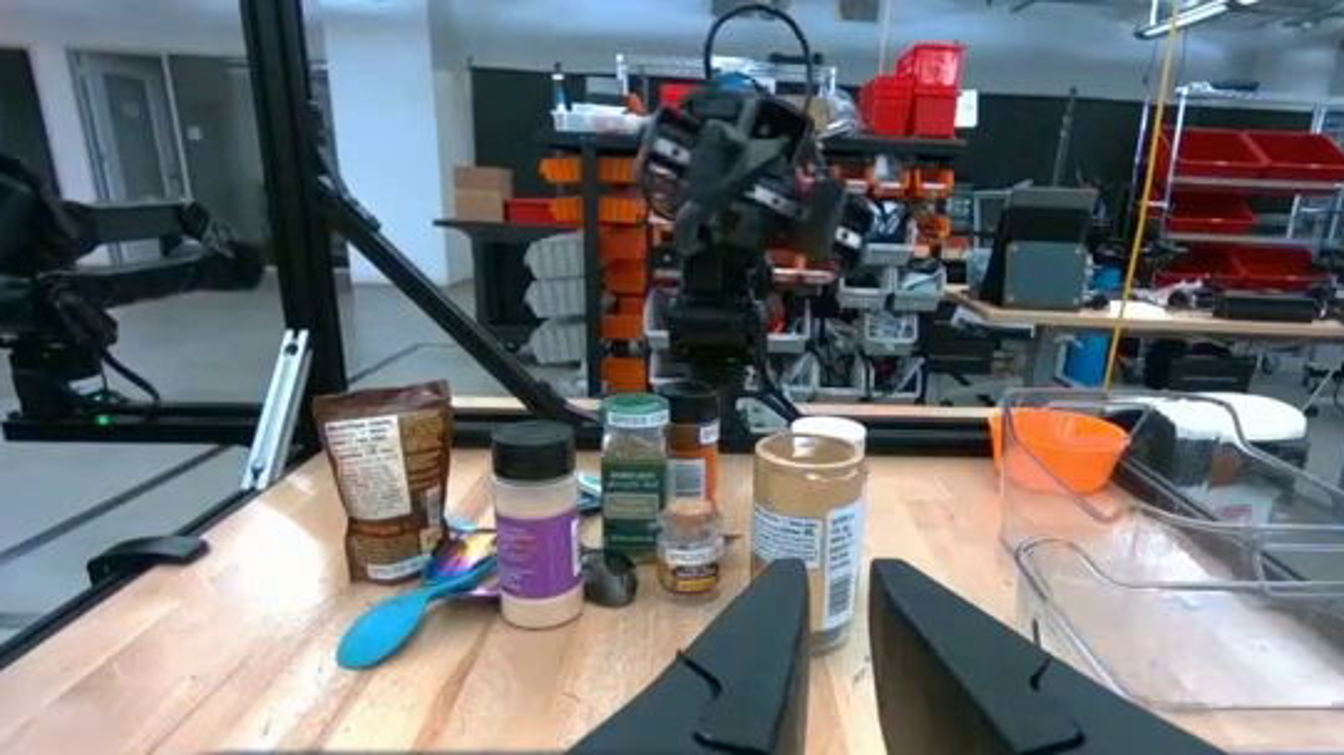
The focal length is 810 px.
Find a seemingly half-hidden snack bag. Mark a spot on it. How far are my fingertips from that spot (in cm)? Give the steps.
Where the fingertips would meet: at (835, 591), depth: about 10.9 cm
Seemingly half-hidden snack bag: at (383, 423), depth: about 46.6 cm
Forward = object depth - fingertip depth = 46.6 - 10.9 = 35.7 cm
Right of the fingertips: about -22.7 cm
Down from the fingertips: about -3.6 cm
Distance = sqrt(forward^2 + right^2 + down^2) = sqrt(35.7^2 + (-22.7)^2 + (-3.6)^2) = 42.5 cm
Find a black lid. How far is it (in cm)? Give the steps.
Position in the image: (532, 445)
Opposite edges: (493, 452), (572, 452)
Size in pixels = 572 - 493 = 79 px
True size: about 4.1 cm
Depth = focal length * true size / size in pixels = 810 * 4.1 / 79 = 42.0 cm
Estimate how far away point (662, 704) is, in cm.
6.6
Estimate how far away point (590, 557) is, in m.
0.496
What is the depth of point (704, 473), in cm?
55.9
